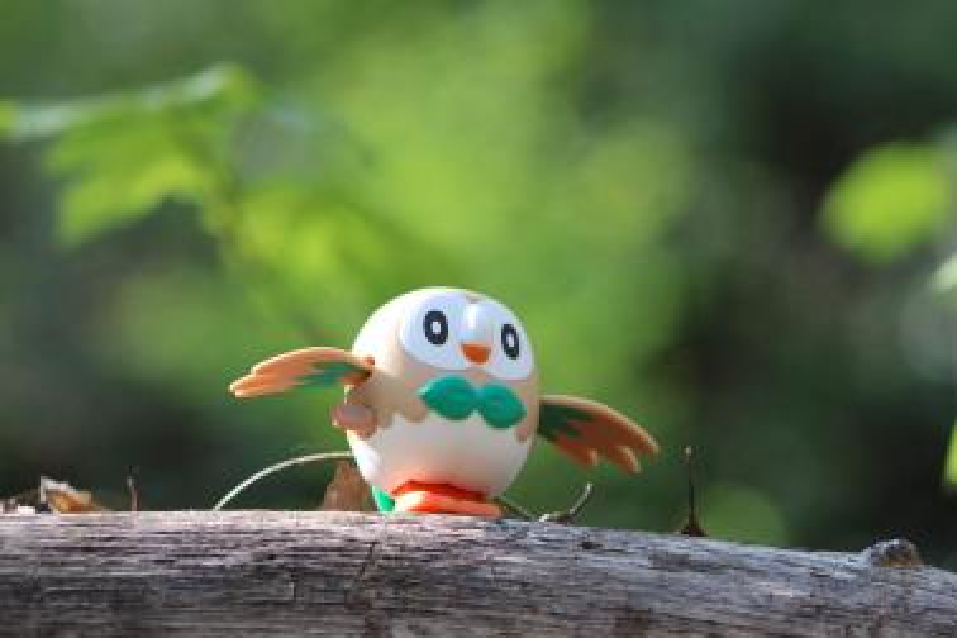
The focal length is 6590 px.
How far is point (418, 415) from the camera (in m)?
1.458
